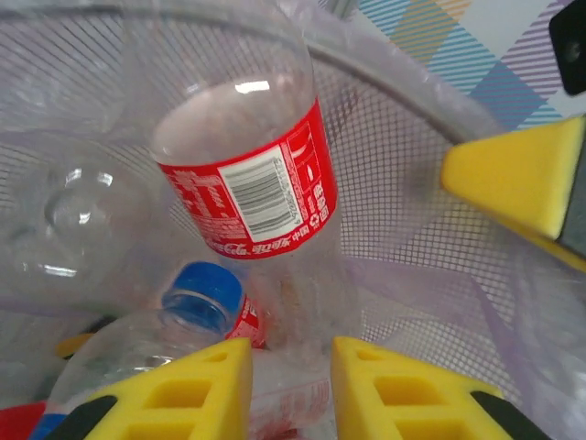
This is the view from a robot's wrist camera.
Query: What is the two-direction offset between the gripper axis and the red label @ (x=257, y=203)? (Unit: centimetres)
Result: Move the gripper 1.1 centimetres left and 2.1 centimetres up.
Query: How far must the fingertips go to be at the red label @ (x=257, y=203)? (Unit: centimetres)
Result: Close to 5.7 centimetres.
